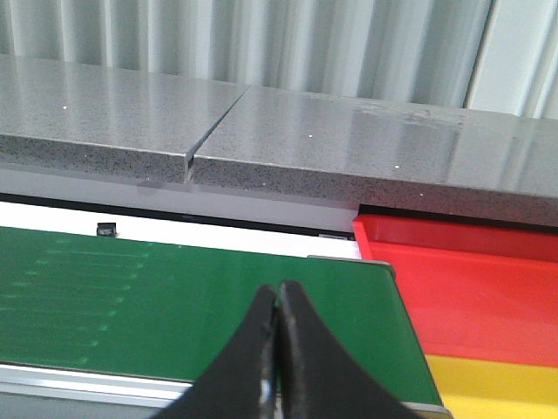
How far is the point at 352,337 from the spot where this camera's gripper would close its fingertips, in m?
0.19

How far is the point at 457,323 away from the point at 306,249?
188mm

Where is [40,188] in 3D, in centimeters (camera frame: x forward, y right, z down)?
(57.2, -31.1, -1.4)

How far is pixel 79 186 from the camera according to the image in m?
0.57

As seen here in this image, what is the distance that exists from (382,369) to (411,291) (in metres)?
0.21

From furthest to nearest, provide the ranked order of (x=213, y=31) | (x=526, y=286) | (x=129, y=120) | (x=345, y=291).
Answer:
1. (x=213, y=31)
2. (x=129, y=120)
3. (x=526, y=286)
4. (x=345, y=291)

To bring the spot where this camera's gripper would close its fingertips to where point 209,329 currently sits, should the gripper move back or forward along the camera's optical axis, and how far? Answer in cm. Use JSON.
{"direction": "forward", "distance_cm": 17.0}

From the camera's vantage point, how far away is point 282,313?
0.09m

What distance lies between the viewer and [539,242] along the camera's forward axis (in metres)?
0.55

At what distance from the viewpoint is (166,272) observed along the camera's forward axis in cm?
33.9

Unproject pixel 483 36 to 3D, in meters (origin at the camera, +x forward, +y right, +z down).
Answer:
(0.976, 0.467, -0.367)

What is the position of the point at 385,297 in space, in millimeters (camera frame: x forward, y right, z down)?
(340, 87, 77)

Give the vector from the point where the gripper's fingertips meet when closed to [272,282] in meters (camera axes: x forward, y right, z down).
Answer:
(0.224, -0.006, 0.034)

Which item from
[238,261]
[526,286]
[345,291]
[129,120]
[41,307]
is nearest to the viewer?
[41,307]

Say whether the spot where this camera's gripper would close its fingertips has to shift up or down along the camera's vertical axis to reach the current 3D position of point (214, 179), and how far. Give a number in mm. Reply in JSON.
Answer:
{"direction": "up", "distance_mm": 57}

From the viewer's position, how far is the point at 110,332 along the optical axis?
0.28 meters

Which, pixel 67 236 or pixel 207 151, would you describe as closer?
pixel 67 236

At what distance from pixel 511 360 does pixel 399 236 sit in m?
0.23

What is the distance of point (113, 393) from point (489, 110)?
103.0 centimetres

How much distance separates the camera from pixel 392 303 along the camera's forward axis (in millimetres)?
334

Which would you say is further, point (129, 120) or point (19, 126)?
point (129, 120)

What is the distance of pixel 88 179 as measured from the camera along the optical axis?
22.07 inches

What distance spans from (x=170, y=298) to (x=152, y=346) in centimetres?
4.7

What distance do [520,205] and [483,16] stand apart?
0.62 meters

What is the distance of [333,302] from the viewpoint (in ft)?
1.07

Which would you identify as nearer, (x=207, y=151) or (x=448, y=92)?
(x=207, y=151)

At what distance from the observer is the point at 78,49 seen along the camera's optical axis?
100.8 centimetres
